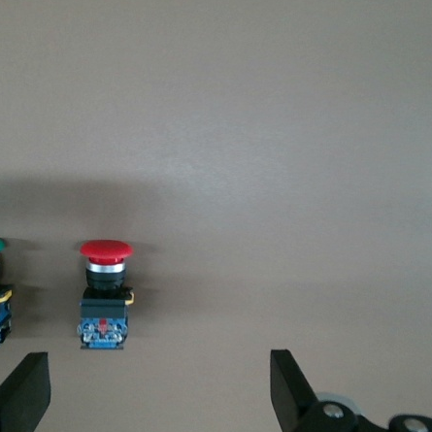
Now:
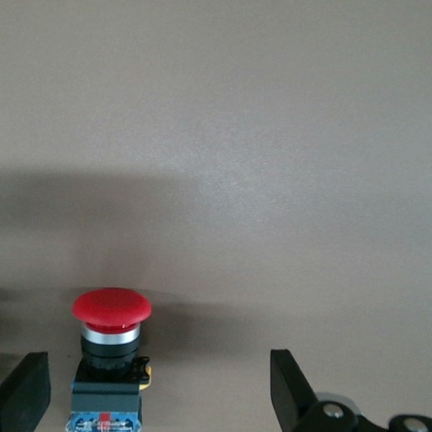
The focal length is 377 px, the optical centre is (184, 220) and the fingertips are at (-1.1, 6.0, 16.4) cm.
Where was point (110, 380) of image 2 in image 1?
[105, 297]
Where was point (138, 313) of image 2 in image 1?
[125, 252]
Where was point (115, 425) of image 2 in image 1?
[109, 328]
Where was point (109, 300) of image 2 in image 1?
[104, 245]
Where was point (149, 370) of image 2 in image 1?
[132, 293]
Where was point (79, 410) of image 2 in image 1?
[85, 317]
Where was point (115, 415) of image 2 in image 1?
[109, 320]
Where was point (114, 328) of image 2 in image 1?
[108, 261]
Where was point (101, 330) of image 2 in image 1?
[99, 263]
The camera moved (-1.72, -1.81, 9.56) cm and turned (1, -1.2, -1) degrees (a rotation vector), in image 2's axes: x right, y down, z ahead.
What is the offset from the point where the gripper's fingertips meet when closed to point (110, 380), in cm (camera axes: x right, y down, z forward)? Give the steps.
In image 1: (105, 297)
Lens distortion: small
Without the rotation = (105, 297) rotated by (-1, 1.2, 1) degrees = (112, 302)
Parallax in y = 302 - 380 = -78 px
Pixels from centre = 302 - 220 = 82 px
Depth = (focal length × move down - pixels from centre × move ahead) / parallax = (377 × (-1.81) - 82 × 9.56) / (-78) = (-682.37 - 783.92) / (-78) = -1466.29 / (-78) = 18.8 cm
Right of the camera = (x - centre x) × depth / focal length = (110 - 184) × 18.8 / 377 = -3.7 cm
Down from the camera = (y - centre y) × depth / focal length = (380 - 220) × 18.8 / 377 = 8.0 cm
From the fingertips = (right, down, depth) - fingertips = (-3.7, 8.0, 18.8) - (-1.1, 6.0, 16.4) = (-2.6, 2.0, 2.4) cm
Between the fingers? no
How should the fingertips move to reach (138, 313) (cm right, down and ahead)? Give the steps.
In image 1: (125, 252)
Lens distortion: small
Without the rotation = (125, 252) rotated by (-1, 1.2, 1) degrees = (132, 258)
Parallax in y = 258 - 313 = -55 px
Pixels from centre = 258 - 220 = 38 px
Depth = (focal length × move down - pixels from centre × move ahead) / parallax = (377 × (-1.81) - 38 × 9.56) / (-55) = (-682.37 - 363.28) / (-55) = -1045.65 / (-55) = 19.0 cm
Right of the camera = (x - centre x) × depth / focal length = (138 - 184) × 19.0 / 377 = -2.3 cm
Down from the camera = (y - centre y) × depth / focal length = (313 - 220) × 19.0 / 377 = 4.7 cm
From the fingertips = (right, down, depth) - fingertips = (-2.3, 4.7, 19.0) - (-1.1, 6.0, 16.4) = (-1.2, -1.3, 2.6) cm
Between the fingers? no
